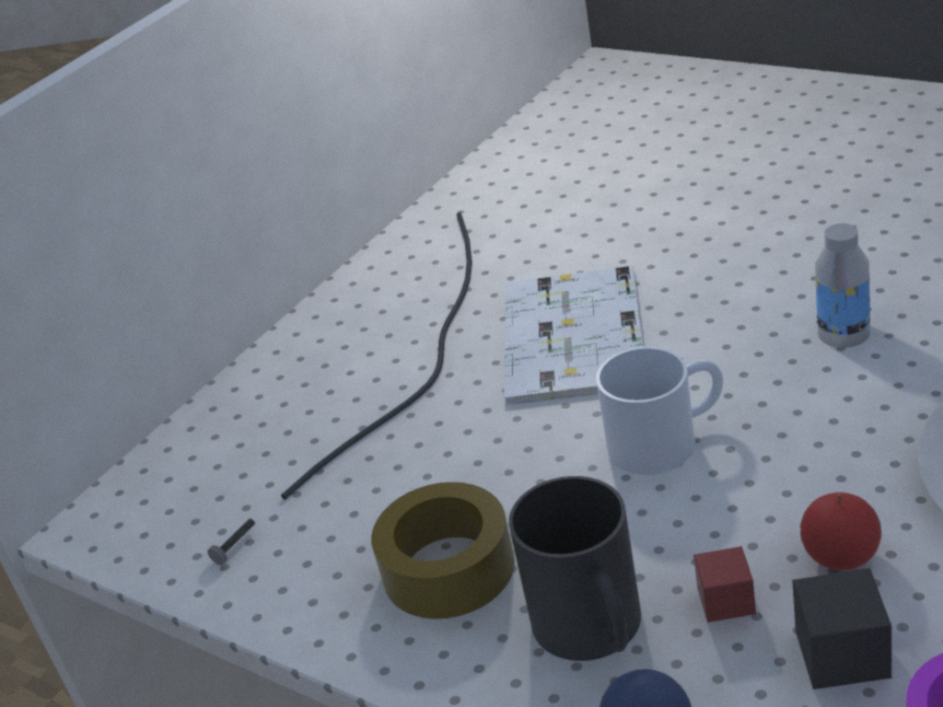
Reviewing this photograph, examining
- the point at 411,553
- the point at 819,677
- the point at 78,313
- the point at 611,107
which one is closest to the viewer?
the point at 819,677

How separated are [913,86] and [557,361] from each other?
668mm

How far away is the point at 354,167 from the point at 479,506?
56.9cm

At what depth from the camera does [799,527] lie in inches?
45.50

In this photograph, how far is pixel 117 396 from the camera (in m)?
1.377

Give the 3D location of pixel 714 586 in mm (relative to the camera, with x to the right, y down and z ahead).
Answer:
(186, 178, 1068)

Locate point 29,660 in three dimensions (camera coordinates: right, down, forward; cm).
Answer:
(-75.1, 52.1, 237.0)

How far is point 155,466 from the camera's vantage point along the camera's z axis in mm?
1379

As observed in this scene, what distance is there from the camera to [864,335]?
133.4cm

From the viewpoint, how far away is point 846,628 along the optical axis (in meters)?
0.988

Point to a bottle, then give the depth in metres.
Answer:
(843, 289), 1.297 metres

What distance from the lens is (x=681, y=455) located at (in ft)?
4.060

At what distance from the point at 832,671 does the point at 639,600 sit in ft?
0.536

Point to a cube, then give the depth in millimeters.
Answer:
[843, 629], 988 millimeters

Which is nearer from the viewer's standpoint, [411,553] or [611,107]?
[411,553]

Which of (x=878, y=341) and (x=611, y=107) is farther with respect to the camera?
(x=611, y=107)

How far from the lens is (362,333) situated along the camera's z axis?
1.503m

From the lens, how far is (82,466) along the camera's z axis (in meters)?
1.358

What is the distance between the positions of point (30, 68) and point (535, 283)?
355.4 cm
